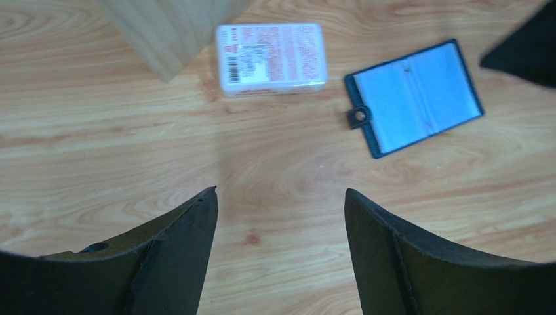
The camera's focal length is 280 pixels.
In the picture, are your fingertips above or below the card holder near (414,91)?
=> below
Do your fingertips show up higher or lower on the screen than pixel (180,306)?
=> higher
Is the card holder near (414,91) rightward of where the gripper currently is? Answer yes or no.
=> yes
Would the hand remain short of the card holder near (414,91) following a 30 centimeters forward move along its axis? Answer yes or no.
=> no
